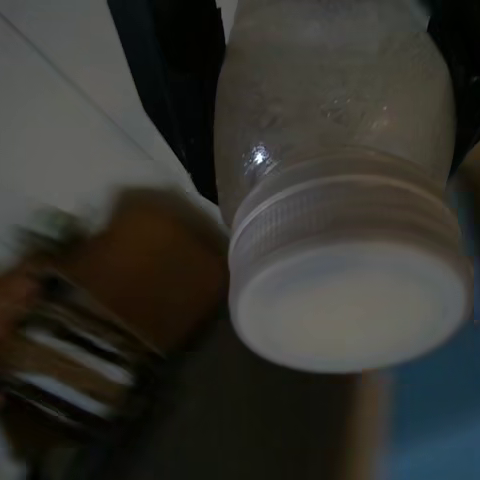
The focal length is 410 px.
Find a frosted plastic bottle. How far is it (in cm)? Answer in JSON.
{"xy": [352, 280], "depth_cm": 6.1}
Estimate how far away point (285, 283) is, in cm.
6.0
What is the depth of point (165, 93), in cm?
7.0
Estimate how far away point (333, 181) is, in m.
0.062
